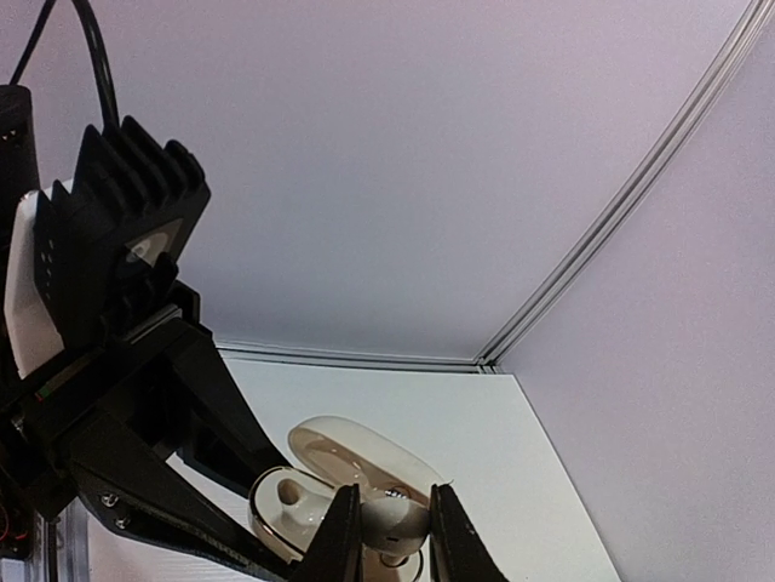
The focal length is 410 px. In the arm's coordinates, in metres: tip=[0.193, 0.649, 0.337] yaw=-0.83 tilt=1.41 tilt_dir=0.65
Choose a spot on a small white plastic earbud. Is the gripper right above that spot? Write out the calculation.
Small white plastic earbud: pixel (394, 521)
Spot straight below the gripper: (394, 503)
Gap right in the picture ≈ -0.003 m
Gap up in the picture ≈ -0.008 m
Picture right, in the arm's axes = (cos(yaw), sin(yaw)) = (cos(-0.83), sin(-0.83)) = (0.675, -0.738)
Picture up, in the arm's axes = (-sin(yaw), cos(yaw)) = (0.738, 0.675)
Move = gap right × picture right + gap up × picture up = -0.003 × (0.675, -0.738) + (-0.008) × (0.738, 0.675) = (-0.008, -0.003) m
New position = tip + move = (0.193, 0.649) + (-0.008, -0.003) = (0.185, 0.646) m
Length of the move = √((-0.008)² + (-0.003)²) = 0.009 m
Lined up (within 0.02 m)? 0.009 < 0.02, so yes
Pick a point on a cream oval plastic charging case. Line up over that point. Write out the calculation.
Cream oval plastic charging case: pixel (343, 451)
Spot straight below the gripper: (394, 503)
Gap right in the picture ≈ -0.013 m
Gap up in the picture ≈ 0.016 m
Picture right, in the arm's axes = (cos(yaw), sin(yaw)) = (cos(-0.83), sin(-0.83)) = (0.675, -0.738)
Picture up, in the arm's axes = (-sin(yaw), cos(yaw)) = (0.738, 0.675)
Move = gap right × picture right + gap up × picture up = -0.013 × (0.675, -0.738) + 0.016 × (0.738, 0.675) = (0.003, 0.020) m
New position = tip + move = (0.193, 0.649) + (0.003, 0.020) = (0.196, 0.669) m
Length of the move = √(0.003² + 0.020²) = 0.02022 m
Already lined up (within 0.02 m)? 0.02022 ≥ 0.02, so no
